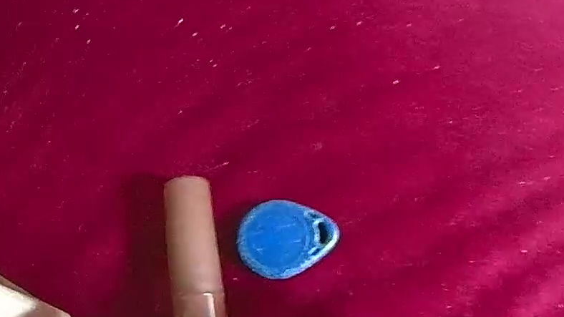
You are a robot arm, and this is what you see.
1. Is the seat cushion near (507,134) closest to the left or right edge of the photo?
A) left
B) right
B)
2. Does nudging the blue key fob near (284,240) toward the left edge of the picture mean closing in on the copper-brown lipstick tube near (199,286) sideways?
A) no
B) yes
B)
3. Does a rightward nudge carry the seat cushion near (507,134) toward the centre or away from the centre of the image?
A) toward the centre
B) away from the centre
B)
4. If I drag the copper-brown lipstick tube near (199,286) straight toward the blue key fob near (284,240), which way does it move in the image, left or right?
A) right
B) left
A)
